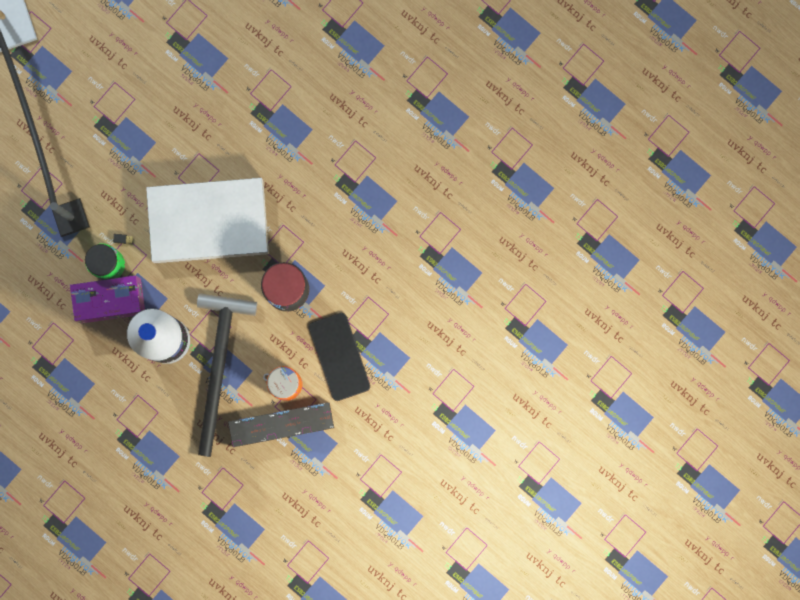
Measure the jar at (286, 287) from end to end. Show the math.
Actual span: about 9.0 cm
Edges: (268, 269), (303, 304)
Span in the image = sqrt((303 - 268)^2 + (304 - 269)^2) = 49 px
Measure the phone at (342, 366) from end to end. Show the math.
Actual span: about 15.5 cm
Edges: (326, 317), (352, 396)
Span in the image = sqrt((352 - 326)^2 + (396 - 317)^2) = 83 px
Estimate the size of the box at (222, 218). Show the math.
Actual span: about 21.8 cm
Edges: (149, 225), (265, 215)
Span in the image = sqrt((265 - 149)^2 + (225 - 215)^2) = 116 px
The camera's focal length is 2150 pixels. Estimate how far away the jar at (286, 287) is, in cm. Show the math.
Depth = focal length * actual span / span in the image = 2150 * 9.0 / 49 = 394.9 cm
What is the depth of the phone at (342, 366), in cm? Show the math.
Depth = focal length * actual span / span in the image = 2150 * 15.5 / 83 = 401.5 cm
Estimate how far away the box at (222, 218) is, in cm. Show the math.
Depth = focal length * actual span / span in the image = 2150 * 21.8 / 116 = 404.1 cm
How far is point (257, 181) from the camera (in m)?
4.009
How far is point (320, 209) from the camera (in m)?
4.049
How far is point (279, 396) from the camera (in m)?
3.912
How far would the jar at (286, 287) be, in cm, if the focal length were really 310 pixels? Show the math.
Depth = focal length * actual span / span in the image = 310 * 9.0 / 49 = 56.9 cm
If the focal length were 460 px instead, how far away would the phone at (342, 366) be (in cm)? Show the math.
Depth = focal length * actual span / span in the image = 460 * 15.5 / 83 = 85.9 cm
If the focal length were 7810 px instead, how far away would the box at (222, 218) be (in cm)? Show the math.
Depth = focal length * actual span / span in the image = 7810 * 21.8 / 116 = 1467.7 cm
